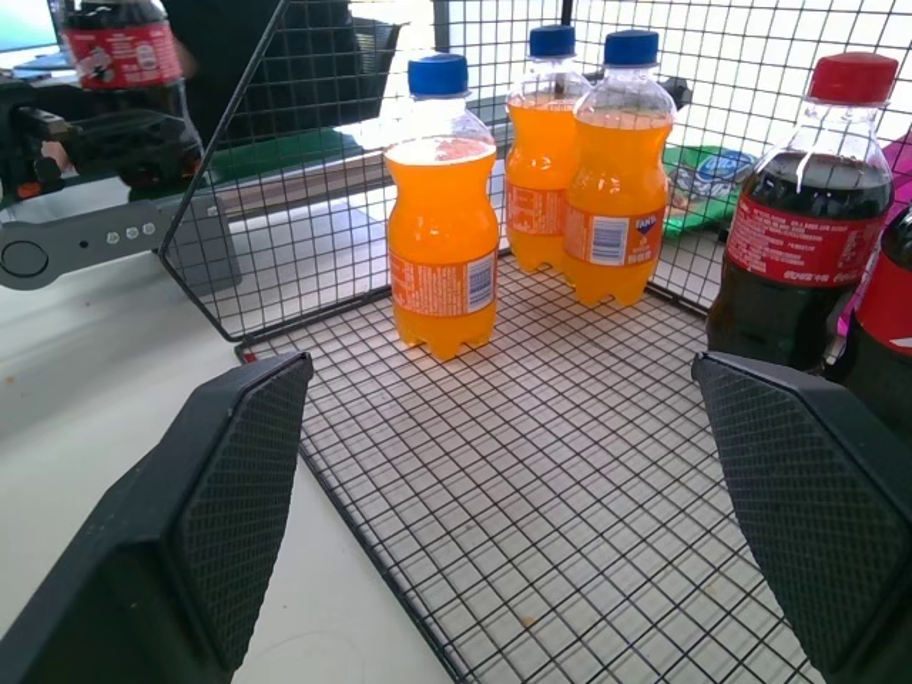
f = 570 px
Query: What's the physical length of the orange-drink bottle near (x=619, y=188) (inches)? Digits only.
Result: 6.0
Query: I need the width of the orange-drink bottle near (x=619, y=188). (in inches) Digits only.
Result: 2.0
